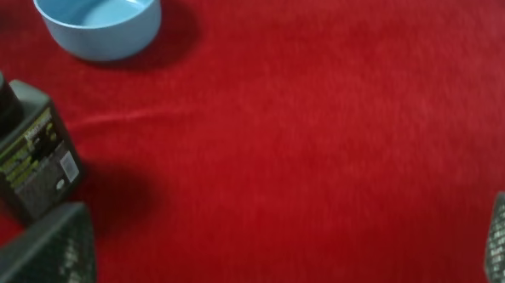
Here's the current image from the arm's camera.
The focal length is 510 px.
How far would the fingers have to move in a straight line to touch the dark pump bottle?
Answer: about 29.0 cm
